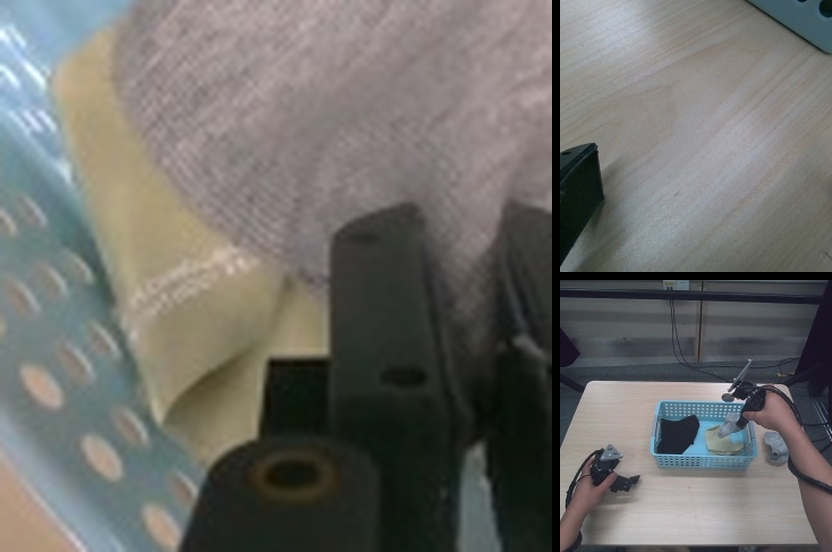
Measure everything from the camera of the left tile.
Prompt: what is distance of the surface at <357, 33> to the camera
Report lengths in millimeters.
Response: Roughly 127 mm.

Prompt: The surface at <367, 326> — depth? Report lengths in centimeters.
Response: Roughly 8.7 cm.

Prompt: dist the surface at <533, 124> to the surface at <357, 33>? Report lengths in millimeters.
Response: Roughly 28 mm.

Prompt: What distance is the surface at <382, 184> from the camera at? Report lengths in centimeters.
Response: Roughly 12.2 cm.

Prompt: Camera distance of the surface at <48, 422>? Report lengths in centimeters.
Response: Roughly 17.6 cm.

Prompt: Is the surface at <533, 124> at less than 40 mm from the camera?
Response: No.

